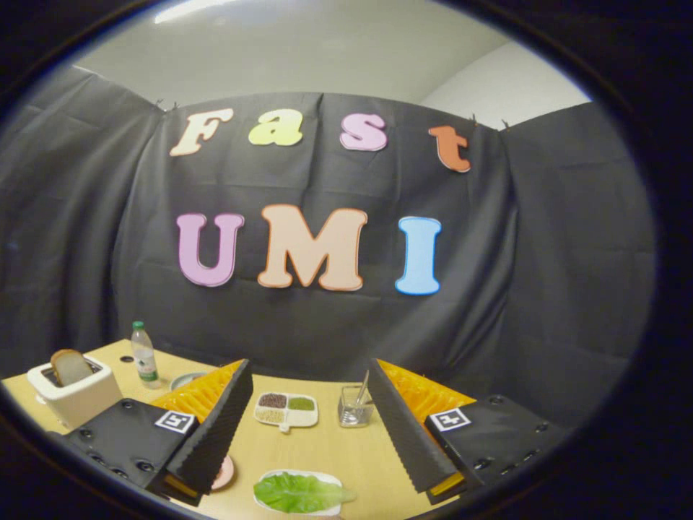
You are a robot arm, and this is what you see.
camera range to the cup seen at (354, 405): 467 millimetres
which farther the spot at pixel (416, 277) or the bottle seen at (144, 355): the spot at pixel (416, 277)
depth of the spot at pixel (338, 248): 813 millimetres
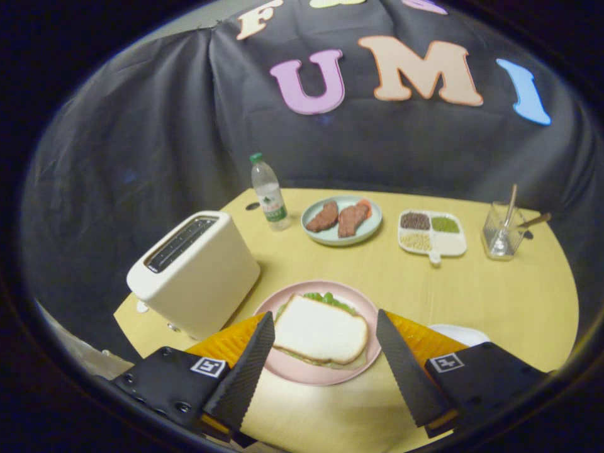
camera range to the pink plate seen at (304, 372): 226 millimetres
which farther the tray seen at (462, 333) or the spot at pixel (372, 184): the spot at pixel (372, 184)
depth of the spot at pixel (296, 178): 885 millimetres
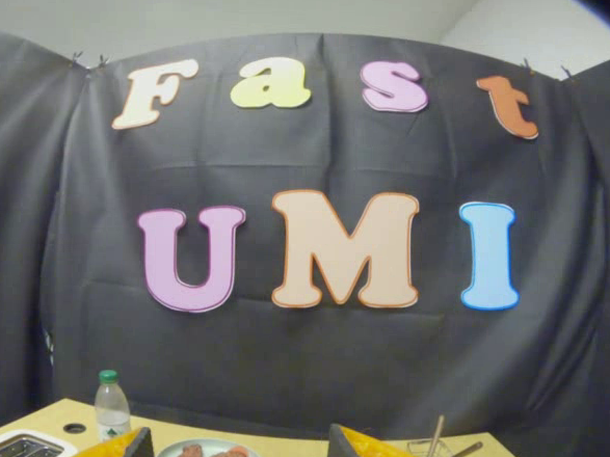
camera range to the spot at pixel (134, 425): 618 millimetres
depth of the spot at pixel (499, 113): 870 millimetres
